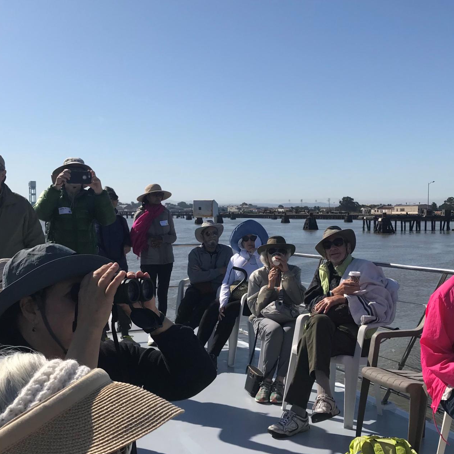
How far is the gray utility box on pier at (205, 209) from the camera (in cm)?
628.1
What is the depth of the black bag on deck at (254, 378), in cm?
394.5
